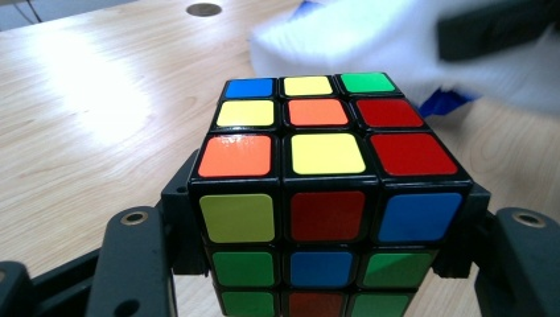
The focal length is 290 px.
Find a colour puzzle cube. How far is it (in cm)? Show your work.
Location: (329, 182)
Edges: (189, 194), (466, 194)
Size in the image = 466 - 189 = 277 px
Actual size: about 6.1 cm
Depth = focal length * actual size / size in the image = 290 * 6.1 / 277 = 6.4 cm
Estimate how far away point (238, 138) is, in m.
0.075
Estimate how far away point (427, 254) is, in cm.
7.1
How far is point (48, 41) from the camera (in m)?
0.319
